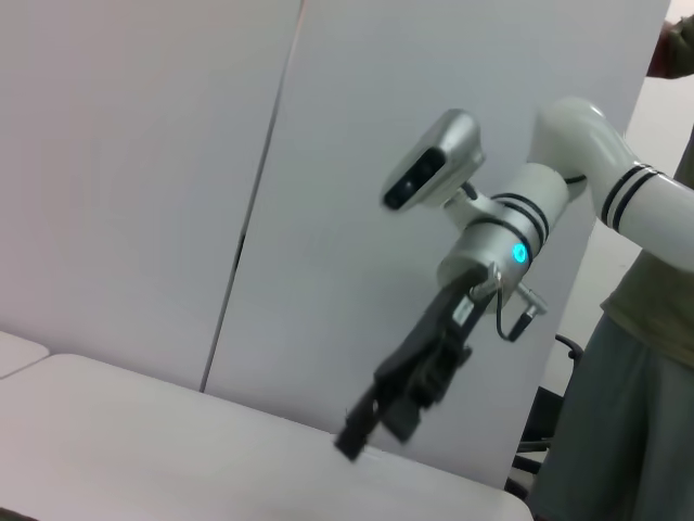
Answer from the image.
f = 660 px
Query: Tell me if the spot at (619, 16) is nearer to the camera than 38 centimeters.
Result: No
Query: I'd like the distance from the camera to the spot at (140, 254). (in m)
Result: The spot at (140, 254) sits about 0.795 meters away.
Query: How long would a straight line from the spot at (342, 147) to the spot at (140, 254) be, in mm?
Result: Roughly 274 millimeters.
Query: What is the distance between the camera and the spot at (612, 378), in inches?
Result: Looks like 38.3 inches.
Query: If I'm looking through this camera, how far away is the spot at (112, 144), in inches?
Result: About 30.7 inches from the camera.
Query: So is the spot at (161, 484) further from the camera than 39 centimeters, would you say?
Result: Yes
